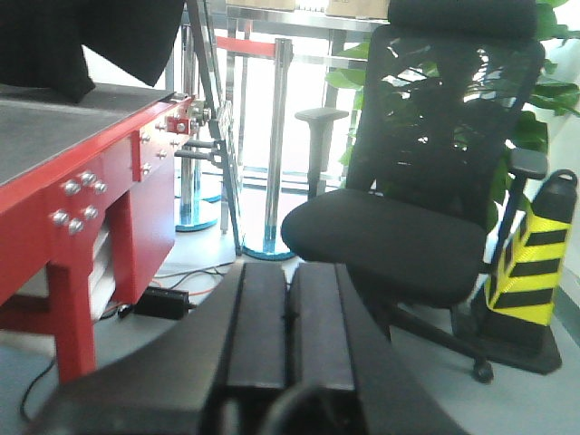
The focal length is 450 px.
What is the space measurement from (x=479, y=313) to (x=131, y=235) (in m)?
1.237

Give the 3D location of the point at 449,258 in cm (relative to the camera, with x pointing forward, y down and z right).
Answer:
(107.5, 15.0, 40.7)

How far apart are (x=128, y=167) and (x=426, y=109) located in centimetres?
101.5

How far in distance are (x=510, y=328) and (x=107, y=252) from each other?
1287mm

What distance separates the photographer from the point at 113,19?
0.843m

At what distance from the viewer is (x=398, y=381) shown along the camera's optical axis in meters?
0.073

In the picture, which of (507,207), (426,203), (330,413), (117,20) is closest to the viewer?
(330,413)

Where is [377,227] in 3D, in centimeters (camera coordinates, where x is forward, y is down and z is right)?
(120.1, 8.3, 26.1)

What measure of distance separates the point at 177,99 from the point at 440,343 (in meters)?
1.045

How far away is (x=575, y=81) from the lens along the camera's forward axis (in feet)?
5.564

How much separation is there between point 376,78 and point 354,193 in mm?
376

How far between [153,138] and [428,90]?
3.063 feet

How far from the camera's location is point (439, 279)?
3.248 ft

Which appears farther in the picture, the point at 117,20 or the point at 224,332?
the point at 117,20

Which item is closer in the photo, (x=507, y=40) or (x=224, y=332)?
(x=224, y=332)

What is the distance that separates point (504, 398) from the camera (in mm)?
1293

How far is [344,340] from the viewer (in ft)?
0.273

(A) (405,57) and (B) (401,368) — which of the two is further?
(A) (405,57)

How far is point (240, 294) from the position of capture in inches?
3.91

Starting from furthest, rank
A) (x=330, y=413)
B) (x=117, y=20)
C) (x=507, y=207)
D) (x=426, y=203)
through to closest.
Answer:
(x=426, y=203) > (x=507, y=207) > (x=117, y=20) > (x=330, y=413)

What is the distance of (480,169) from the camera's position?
4.353ft

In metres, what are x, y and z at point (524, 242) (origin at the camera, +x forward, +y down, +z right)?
(1.381, 0.142, 0.750)

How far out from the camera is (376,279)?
3.317 feet
